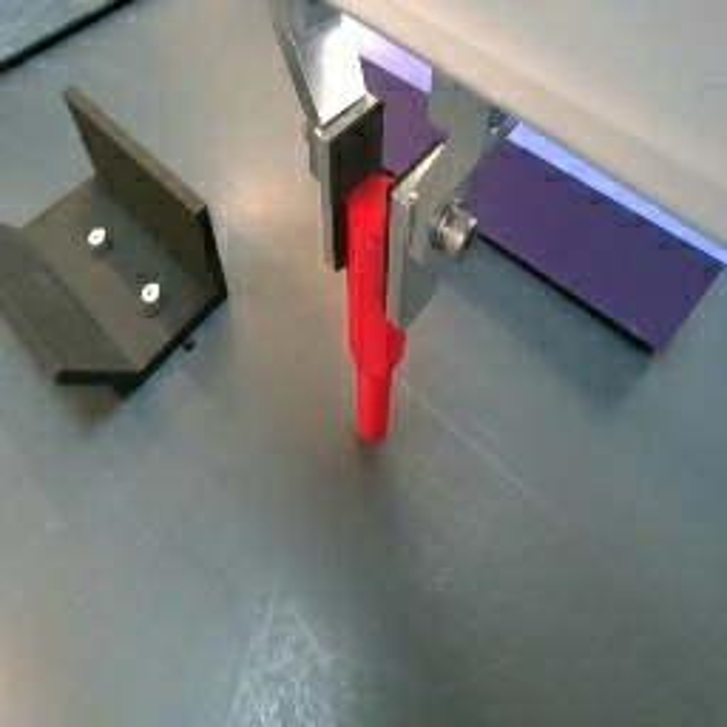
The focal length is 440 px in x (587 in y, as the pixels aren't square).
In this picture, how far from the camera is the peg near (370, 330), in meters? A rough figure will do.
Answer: Around 0.16 m.
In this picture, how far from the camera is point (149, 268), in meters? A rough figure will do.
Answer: Around 0.25 m.
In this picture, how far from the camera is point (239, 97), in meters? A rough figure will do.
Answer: Around 0.33 m.
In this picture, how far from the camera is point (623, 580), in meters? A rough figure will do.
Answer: Around 0.18 m.
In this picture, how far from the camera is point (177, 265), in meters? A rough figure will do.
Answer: Around 0.25 m.
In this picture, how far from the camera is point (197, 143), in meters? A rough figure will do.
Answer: Around 0.31 m.
